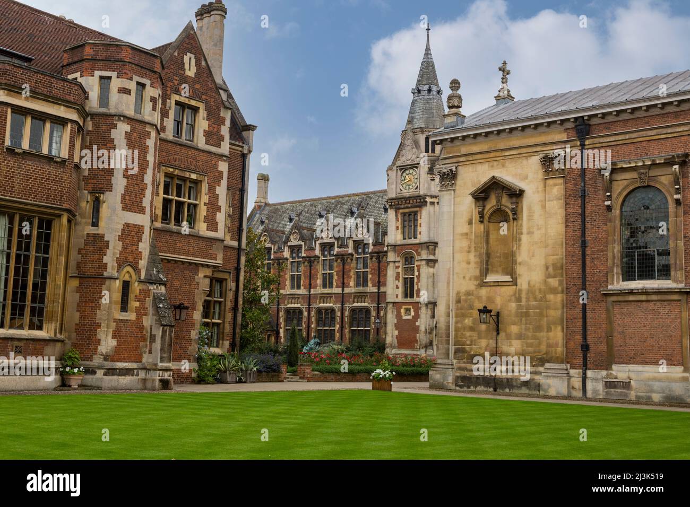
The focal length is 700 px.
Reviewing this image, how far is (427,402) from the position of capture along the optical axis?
1983 cm

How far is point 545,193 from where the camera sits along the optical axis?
88.2ft

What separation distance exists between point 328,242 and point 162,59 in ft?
127

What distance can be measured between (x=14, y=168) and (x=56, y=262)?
9.94 feet

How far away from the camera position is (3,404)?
14.6 m

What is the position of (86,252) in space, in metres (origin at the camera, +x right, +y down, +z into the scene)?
(-8.11, -0.04, 22.06)

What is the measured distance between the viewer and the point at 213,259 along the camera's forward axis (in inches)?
1095

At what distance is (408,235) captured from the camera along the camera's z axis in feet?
172

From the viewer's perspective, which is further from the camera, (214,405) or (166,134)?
(166,134)

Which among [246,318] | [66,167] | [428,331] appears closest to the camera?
[66,167]

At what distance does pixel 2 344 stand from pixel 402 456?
1511 centimetres

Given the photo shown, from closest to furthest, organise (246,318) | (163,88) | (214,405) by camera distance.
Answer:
(214,405) < (163,88) < (246,318)

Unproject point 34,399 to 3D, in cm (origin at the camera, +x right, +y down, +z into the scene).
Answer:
(-720, 339, 1631)

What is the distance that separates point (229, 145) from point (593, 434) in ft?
69.1

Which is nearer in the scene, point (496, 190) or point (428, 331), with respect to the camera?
point (496, 190)

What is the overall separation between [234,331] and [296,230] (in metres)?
37.3

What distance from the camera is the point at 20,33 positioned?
24438mm

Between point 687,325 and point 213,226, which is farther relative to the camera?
point 213,226

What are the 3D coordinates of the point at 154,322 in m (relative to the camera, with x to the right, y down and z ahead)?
(-6.21, 2.24, 22.88)

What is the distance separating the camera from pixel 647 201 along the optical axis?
81.1 ft

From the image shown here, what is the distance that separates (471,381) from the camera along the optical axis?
27609 mm

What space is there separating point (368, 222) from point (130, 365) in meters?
42.3
